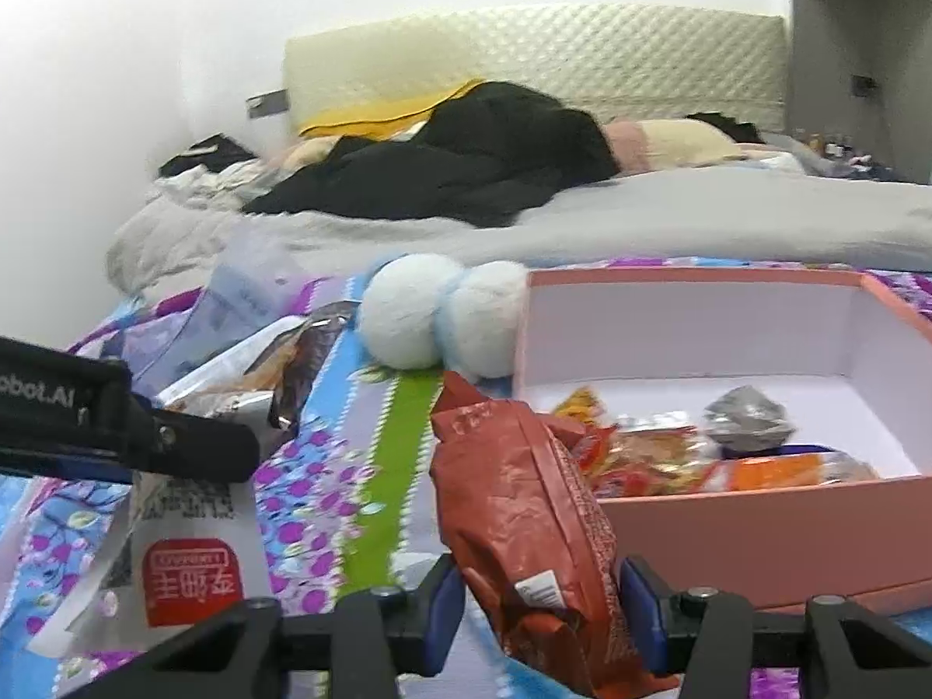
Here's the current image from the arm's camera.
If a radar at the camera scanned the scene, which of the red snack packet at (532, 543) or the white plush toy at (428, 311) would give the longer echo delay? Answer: the white plush toy
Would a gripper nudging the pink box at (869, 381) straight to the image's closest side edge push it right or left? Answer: right
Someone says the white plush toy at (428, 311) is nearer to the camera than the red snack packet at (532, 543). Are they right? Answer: no
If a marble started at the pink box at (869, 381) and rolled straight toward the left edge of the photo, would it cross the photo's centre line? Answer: yes
